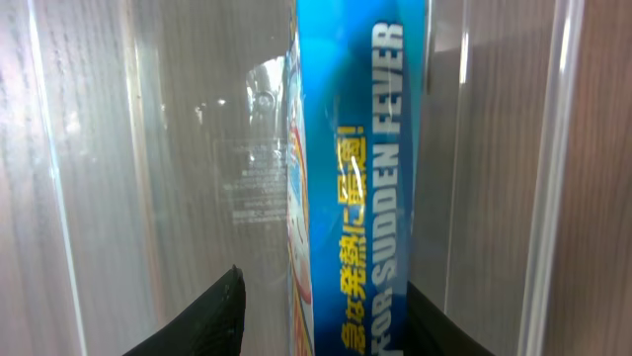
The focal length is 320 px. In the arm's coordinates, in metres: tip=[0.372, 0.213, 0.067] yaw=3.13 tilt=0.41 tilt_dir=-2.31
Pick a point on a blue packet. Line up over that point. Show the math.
Blue packet: at (337, 310)
Going straight down, the gripper lands at: (272, 225)
Offset right in the image: about -0.005 m, after correcting for the viewing angle (in raw pixels, the point is right of the landing spot)
Offset up in the image: about 0.014 m, after correcting for the viewing angle (in raw pixels, the point is below the landing spot)
Image right, in the arm's axes = (cos(yaw), sin(yaw)) = (cos(3.13), sin(3.13)) = (-1.000, 0.012)
Image up, in the arm's axes = (-sin(yaw), cos(yaw)) = (-0.012, -1.000)
Move = offset right * image right + offset up * image up = -0.005 * (-1.000, 0.012) + 0.014 * (-0.012, -1.000) = (0.005, -0.014) m
Target = tip + move = (0.372, 0.213) + (0.005, -0.014) = (0.377, 0.199) m
Length of the move = sqrt(0.005^2 + (-0.014)^2) = 0.015 m
Lined up before moving (within 0.02 m)? 0.015 < 0.02, so yes
